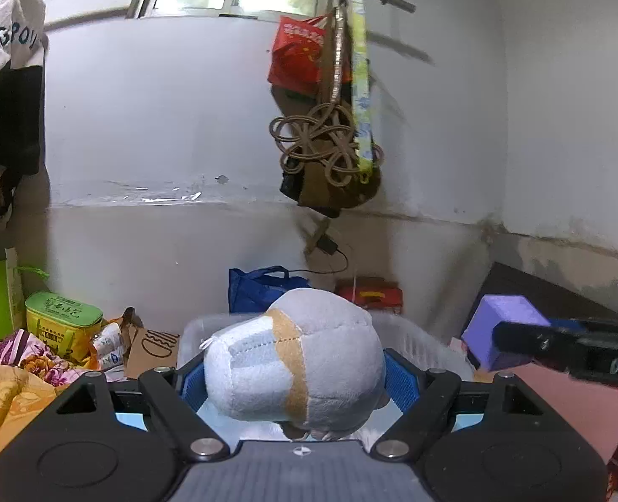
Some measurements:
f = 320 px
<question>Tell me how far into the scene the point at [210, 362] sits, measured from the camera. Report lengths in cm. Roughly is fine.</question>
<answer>11cm.</answer>
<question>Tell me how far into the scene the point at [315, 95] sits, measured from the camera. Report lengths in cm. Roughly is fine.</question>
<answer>83cm.</answer>
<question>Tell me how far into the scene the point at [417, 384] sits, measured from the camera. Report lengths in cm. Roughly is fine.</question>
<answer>10cm.</answer>
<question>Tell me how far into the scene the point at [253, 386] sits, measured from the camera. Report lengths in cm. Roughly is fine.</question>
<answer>11cm.</answer>
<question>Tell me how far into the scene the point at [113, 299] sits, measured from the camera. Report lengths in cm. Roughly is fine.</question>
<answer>91cm.</answer>
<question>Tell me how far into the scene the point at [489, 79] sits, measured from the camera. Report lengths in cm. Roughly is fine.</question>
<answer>113cm.</answer>
